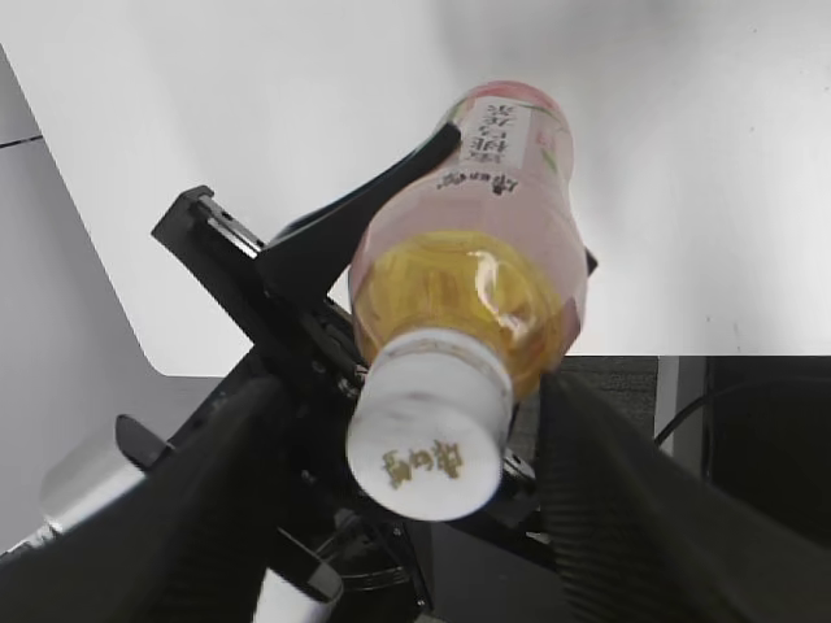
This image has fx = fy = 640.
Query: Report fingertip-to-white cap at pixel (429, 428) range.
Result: 1.3 centimetres.
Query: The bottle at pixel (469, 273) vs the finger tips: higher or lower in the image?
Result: In the image, the bottle at pixel (469, 273) appears higher than the finger tips.
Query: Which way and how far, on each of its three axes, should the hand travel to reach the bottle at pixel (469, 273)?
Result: The move is 1.3 centimetres right, 2.0 centimetres up and 2.5 centimetres forward.
